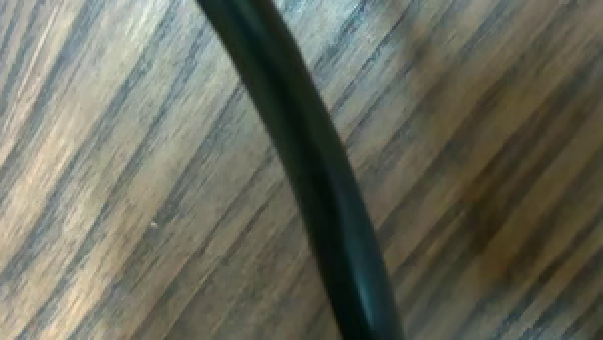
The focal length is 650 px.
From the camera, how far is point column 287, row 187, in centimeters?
10.9
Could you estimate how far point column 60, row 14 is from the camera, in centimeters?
11.3
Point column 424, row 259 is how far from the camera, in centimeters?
10.6
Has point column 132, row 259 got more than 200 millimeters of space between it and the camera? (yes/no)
No.
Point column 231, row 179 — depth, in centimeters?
11.1
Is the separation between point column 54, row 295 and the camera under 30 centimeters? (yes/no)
Yes.
